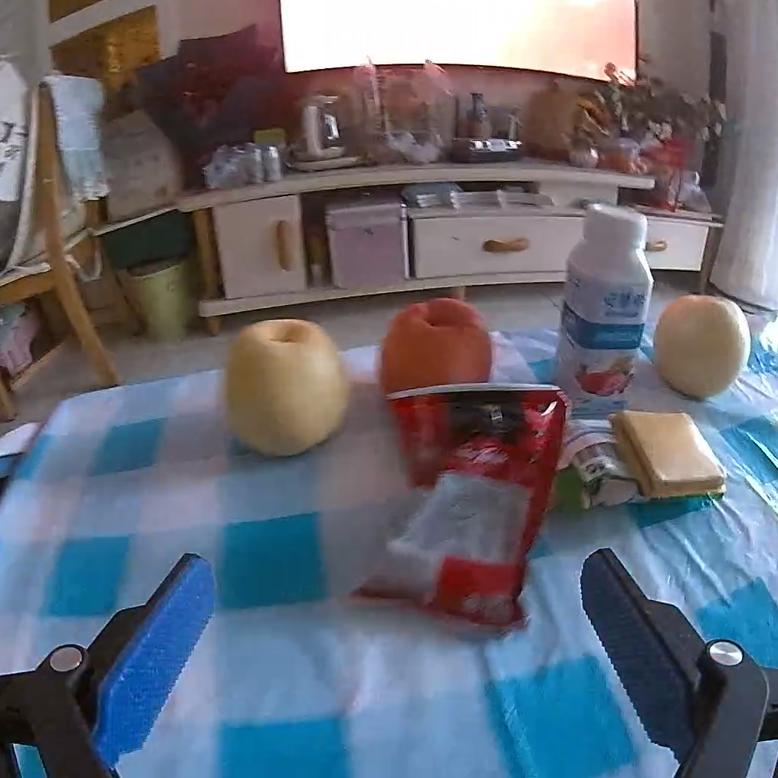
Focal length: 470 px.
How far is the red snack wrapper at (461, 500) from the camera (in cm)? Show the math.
Real span: about 10.0 cm
Opposite edges: (443, 613), (481, 384)
Span in pixels = sqrt((481 - 443)^2 + (613 - 384)^2) = 232 px
Depth = focal length * real span / span in pixels = 470 * 10.0 / 232 = 20.3 cm
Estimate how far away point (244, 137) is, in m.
1.12
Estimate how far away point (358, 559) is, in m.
0.23
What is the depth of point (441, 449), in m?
0.20
